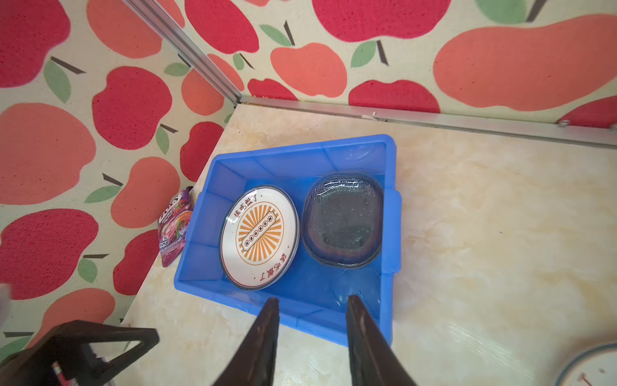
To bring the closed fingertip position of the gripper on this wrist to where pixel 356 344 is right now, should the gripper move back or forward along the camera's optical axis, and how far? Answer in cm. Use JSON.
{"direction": "back", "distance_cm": 1.8}

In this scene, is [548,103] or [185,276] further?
[185,276]

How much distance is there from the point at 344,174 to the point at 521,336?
0.933 ft

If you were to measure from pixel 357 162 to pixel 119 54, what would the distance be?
0.566 metres

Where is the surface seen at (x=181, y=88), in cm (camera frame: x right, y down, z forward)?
(-36.0, -24.6, 59.4)

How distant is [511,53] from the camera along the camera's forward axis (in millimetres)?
271

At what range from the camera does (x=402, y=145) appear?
0.386 meters

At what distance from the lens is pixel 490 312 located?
26.3 cm

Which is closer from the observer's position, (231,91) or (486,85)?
(486,85)

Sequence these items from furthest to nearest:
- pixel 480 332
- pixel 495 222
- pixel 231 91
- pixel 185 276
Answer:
1. pixel 231 91
2. pixel 185 276
3. pixel 495 222
4. pixel 480 332

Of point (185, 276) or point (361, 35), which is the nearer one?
point (361, 35)

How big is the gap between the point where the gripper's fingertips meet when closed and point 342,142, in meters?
0.259

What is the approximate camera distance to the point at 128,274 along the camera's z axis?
59.6cm

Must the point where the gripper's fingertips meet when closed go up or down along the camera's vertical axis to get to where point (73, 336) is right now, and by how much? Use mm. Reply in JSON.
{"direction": "down", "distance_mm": 79}

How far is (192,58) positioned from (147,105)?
0.546ft

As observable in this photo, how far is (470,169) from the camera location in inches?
12.85

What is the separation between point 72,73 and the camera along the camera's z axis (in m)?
0.430

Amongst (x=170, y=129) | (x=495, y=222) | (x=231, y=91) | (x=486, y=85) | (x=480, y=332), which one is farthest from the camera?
(x=231, y=91)

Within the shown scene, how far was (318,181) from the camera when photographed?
1.290 feet

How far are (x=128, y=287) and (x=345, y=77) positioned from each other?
76.6 centimetres

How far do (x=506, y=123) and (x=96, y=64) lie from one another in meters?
0.781

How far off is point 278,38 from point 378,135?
0.284 m

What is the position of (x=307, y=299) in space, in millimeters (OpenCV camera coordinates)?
(-8, 180, 362)

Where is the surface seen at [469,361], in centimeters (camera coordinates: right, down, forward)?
(18.6, 19.6, 25.6)

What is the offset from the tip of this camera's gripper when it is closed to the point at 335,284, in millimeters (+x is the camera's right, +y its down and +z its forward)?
(40, 100, 255)

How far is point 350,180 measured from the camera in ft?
1.219

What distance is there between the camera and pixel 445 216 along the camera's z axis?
319mm
